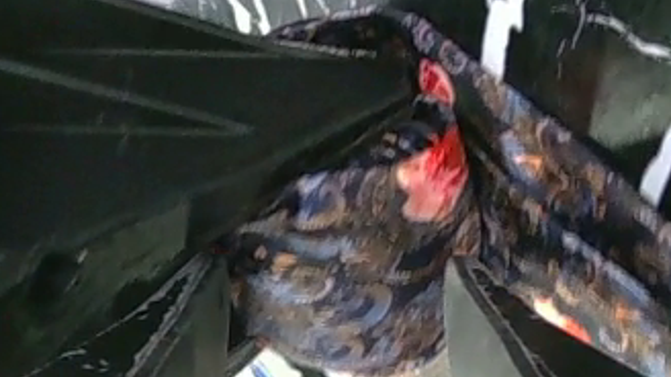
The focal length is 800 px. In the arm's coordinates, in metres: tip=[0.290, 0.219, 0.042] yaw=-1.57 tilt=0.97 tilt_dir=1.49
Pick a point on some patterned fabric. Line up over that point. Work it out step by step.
Patterned fabric: pixel (485, 181)
Where the gripper would land: (478, 188)
Error right in the image ≈ 0.005 m
Error up in the image ≈ 0.008 m
Image right, in the arm's axes = (cos(yaw), sin(yaw)) = (cos(-1.57), sin(-1.57)) = (0.001, -1.000)
Image up, in the arm's axes = (-sin(yaw), cos(yaw)) = (1.000, 0.001)
Move = error right × image right + error up × image up = 0.005 × (0.001, -1.000) + 0.008 × (1.000, 0.001) = (0.008, -0.005) m
New position = tip + move = (0.290, 0.219) + (0.008, -0.005) = (0.298, 0.214) m
Length of the move = √(0.008² + (-0.005)²) = 0.009 m
Lined up before the move (within 0.02 m)? 0.009 < 0.02, so yes
